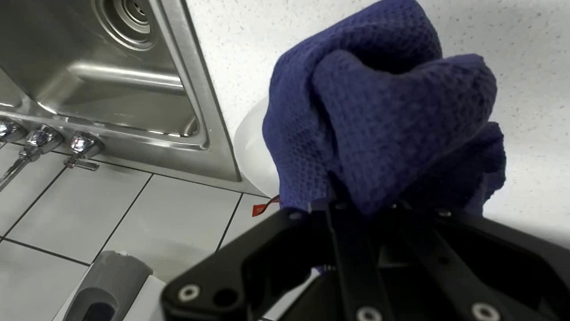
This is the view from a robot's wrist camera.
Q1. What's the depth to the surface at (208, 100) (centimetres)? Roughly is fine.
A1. 43 cm

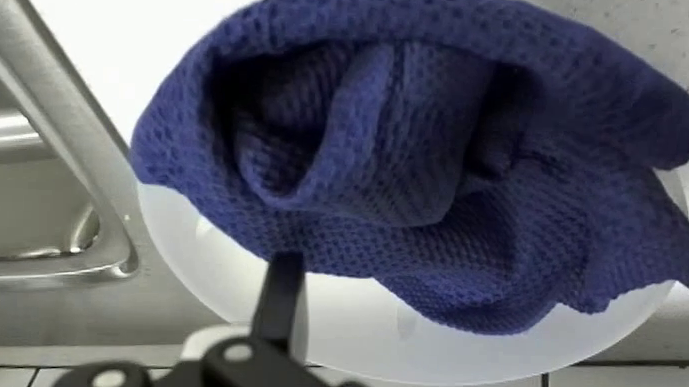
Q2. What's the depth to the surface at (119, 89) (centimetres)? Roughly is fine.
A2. 35 cm

